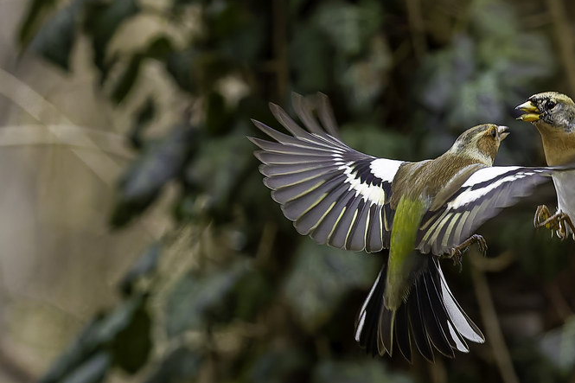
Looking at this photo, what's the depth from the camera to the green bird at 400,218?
745mm

